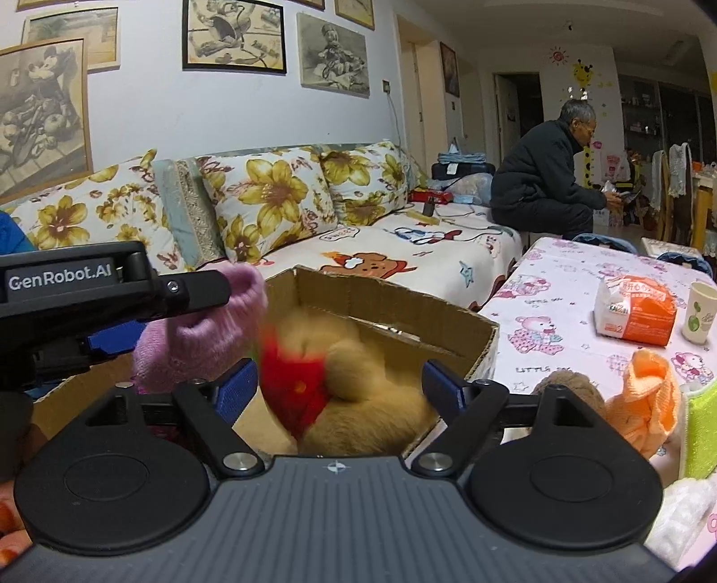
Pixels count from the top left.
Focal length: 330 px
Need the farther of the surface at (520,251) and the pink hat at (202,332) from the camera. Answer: surface at (520,251)
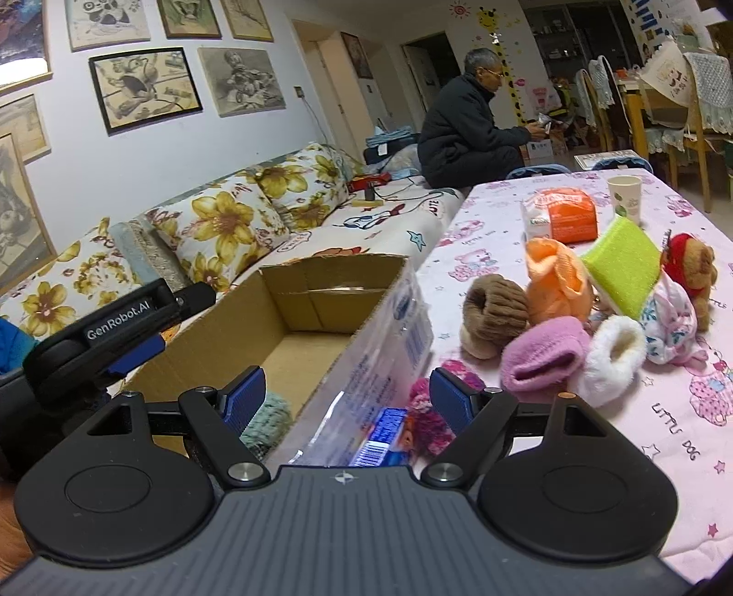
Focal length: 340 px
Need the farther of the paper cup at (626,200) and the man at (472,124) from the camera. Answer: man
